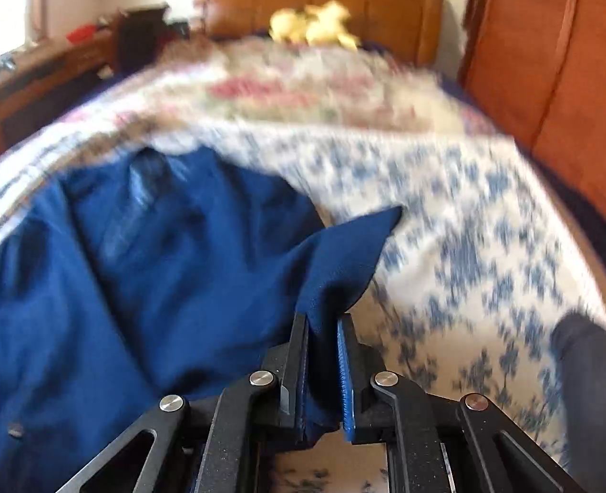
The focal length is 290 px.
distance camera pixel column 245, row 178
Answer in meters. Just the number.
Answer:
0.381
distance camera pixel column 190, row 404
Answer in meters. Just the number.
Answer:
0.070
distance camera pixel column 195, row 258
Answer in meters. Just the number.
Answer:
0.300
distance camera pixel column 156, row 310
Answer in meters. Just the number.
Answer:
0.252
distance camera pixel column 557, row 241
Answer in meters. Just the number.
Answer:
0.303
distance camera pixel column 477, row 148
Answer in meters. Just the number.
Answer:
0.472
